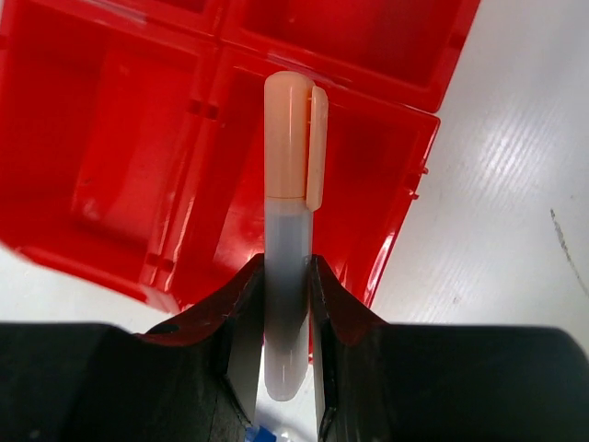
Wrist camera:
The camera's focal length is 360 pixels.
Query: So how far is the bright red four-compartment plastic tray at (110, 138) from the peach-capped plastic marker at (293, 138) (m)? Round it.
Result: Approximately 0.22 metres.
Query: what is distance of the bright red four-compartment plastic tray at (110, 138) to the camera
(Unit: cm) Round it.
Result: I'd estimate 27 centimetres.
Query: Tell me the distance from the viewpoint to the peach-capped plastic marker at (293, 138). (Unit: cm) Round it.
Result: 11 centimetres from the camera.
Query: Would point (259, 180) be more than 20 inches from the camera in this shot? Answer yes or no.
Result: No
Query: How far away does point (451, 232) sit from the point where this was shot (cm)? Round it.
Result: Around 27 centimetres.
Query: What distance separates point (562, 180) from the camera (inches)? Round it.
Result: It's roughly 10 inches from the lens.
